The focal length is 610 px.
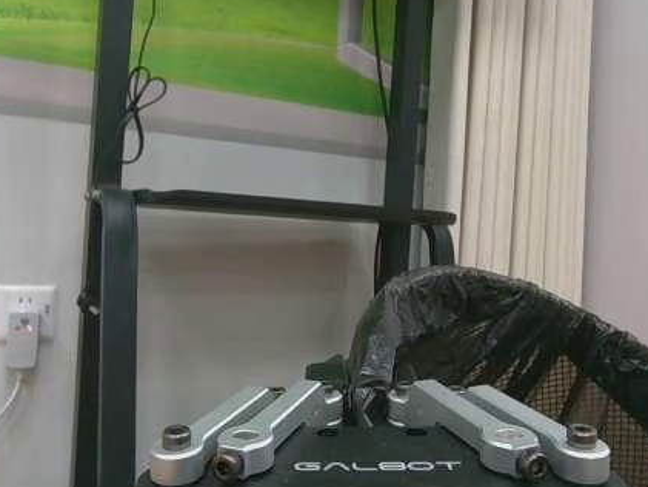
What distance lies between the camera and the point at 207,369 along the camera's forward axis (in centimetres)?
107.8

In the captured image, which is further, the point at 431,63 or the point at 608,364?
the point at 431,63

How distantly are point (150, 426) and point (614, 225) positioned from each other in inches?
39.29

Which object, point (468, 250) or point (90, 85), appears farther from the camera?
point (468, 250)

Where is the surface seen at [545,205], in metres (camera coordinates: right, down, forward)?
(0.454, -0.077, 1.234)

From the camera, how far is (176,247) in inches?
40.92

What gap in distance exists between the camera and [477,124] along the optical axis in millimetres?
1148

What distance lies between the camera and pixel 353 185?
3.933 ft

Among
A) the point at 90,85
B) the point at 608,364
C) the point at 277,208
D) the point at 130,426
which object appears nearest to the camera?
the point at 608,364

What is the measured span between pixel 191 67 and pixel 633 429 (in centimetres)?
91.5

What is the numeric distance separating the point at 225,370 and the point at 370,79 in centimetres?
62.5

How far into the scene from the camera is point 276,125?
1.113m

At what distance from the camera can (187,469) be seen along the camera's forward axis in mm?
150

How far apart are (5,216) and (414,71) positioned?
726 mm

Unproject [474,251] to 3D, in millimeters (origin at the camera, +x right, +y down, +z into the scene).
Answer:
(288, 17, 1156)

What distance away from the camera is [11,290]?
92.0cm

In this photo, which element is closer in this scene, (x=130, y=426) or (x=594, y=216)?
(x=130, y=426)

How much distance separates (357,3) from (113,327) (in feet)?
2.604

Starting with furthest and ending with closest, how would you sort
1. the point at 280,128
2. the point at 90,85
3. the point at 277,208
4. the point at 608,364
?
1. the point at 280,128
2. the point at 90,85
3. the point at 277,208
4. the point at 608,364

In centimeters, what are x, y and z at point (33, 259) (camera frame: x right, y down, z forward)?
(-44.9, 2.5, 93.5)

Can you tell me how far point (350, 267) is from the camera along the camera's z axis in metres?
1.204

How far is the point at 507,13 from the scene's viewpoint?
1.168 meters

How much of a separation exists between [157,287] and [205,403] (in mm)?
226
